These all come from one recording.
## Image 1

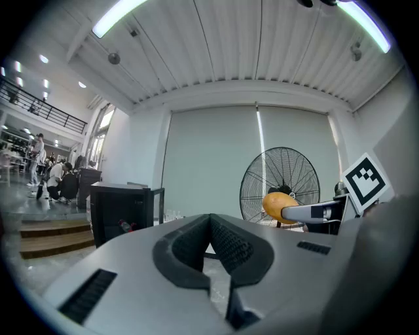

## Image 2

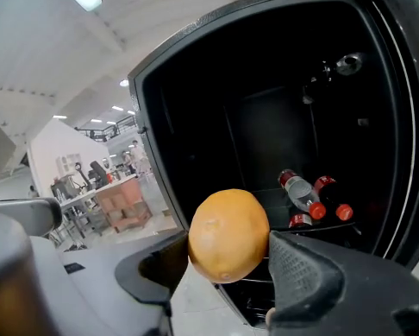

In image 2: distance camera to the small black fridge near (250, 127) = 43 cm
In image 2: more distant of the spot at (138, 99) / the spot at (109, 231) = the spot at (109, 231)
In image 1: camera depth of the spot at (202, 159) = 181 cm
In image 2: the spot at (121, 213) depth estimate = 229 cm
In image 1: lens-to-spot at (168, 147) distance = 201 cm
